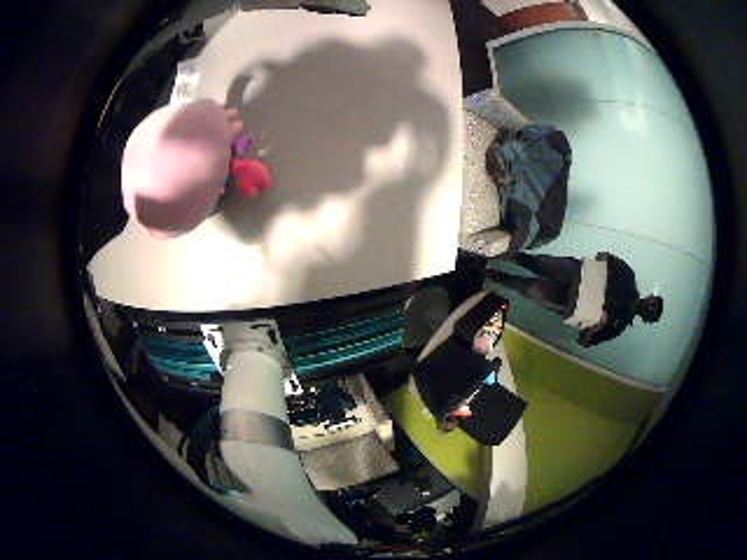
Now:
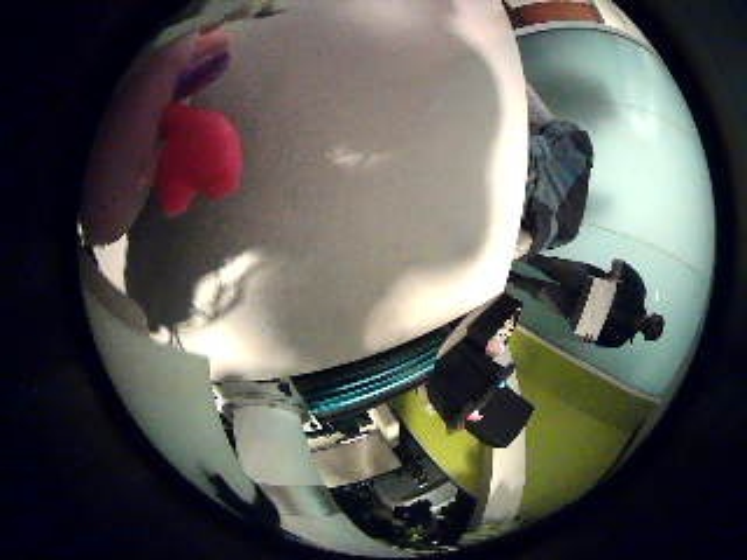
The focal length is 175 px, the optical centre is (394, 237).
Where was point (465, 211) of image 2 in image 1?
[393, 198]
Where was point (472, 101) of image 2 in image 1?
[396, 126]
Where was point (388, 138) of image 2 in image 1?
[335, 158]
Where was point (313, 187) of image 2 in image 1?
[296, 185]
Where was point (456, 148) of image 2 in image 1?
[382, 159]
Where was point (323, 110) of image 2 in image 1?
[300, 147]
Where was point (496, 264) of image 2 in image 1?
[435, 242]
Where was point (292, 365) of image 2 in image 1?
[278, 295]
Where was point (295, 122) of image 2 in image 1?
[287, 154]
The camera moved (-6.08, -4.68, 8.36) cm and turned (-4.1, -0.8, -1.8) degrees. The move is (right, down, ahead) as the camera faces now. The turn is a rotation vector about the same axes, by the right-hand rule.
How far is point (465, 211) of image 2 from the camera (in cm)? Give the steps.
Match in image 1: (393, 198)
Lens distortion: small
Without the rotation = (393, 198) rotated by (4.1, 0.8, 1.8) degrees = (397, 185)
Shift in x = 397 - 465 = -68 px
Pixels from centre = 397 - 394 = 3 px
Depth = (focal length * move right - pixels from centre * move ahead) / shift = (175 * (-6.08) - 3 * 8.36) / (-68) = (-1064 - 25.08) / (-68) = -1089.08 / (-68) = 16.0 cm
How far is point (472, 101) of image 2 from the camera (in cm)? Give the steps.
Match in image 1: (396, 126)
Lens distortion: too large to triangulate
Depth by eye ~ 12.6 cm
